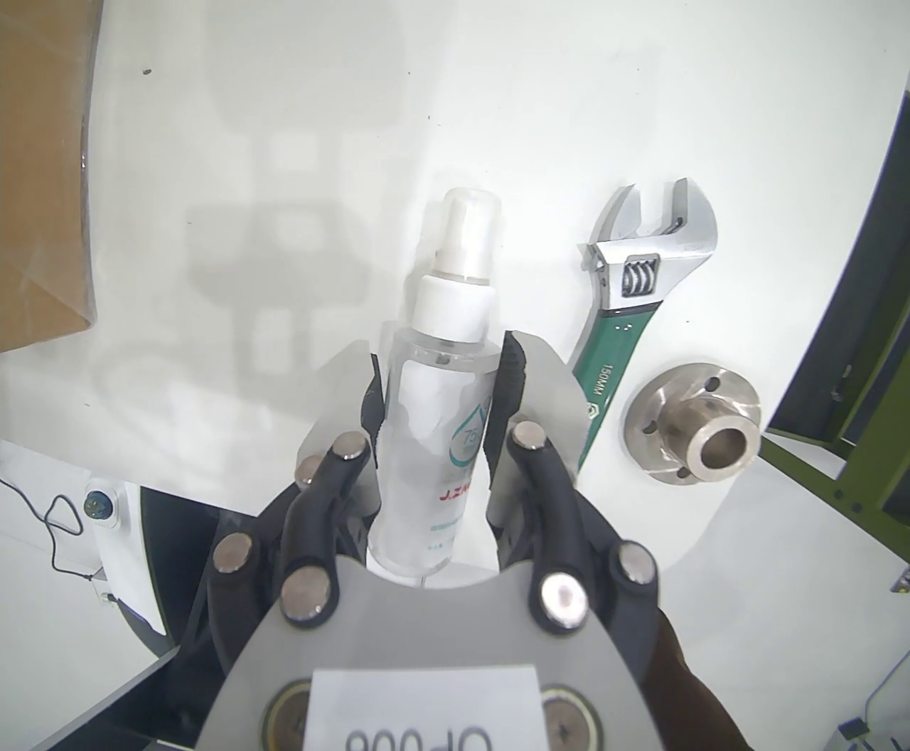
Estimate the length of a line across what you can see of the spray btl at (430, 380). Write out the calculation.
Physical span ~ 3.5 cm
Opposite edges: (388, 372), (491, 393)
Span in the image = sqrt((491 - 388)**2 + (393 - 372)**2) = 105 px
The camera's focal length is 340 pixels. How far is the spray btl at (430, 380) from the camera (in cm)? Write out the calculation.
Distance = focal length * physical span / span in the image = 340 * 3.5 / 105 = 11.3 cm
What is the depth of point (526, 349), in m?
0.110
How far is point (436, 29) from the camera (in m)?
0.115
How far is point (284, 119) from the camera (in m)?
0.123
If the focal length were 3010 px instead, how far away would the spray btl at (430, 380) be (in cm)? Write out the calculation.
Distance = focal length * physical span / span in the image = 3010 * 3.5 / 105 = 100.3 cm
